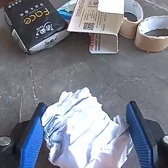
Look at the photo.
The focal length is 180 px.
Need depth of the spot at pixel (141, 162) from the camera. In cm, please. 8.2 cm.
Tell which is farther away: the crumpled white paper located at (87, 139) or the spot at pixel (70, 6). The spot at pixel (70, 6).
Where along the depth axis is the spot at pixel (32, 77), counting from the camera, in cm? 17.8 cm.
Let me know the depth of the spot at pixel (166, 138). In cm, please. 7.9 cm.
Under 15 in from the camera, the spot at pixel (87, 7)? Yes.
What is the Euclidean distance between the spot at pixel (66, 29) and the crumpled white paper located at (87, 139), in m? 0.129 m.
